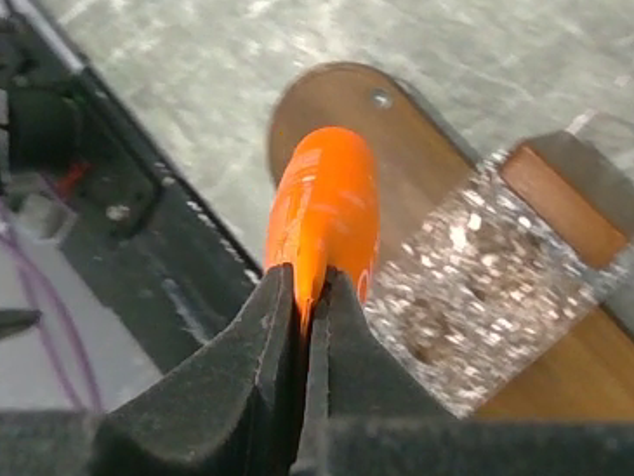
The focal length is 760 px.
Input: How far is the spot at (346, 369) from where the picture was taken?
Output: 3.6 in
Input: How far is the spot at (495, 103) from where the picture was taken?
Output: 15.9 in
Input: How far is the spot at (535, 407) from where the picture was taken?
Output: 15.6 in
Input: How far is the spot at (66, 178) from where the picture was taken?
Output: 22.4 in
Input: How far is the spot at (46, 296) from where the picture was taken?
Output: 24.4 in
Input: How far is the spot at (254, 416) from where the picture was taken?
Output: 3.1 in
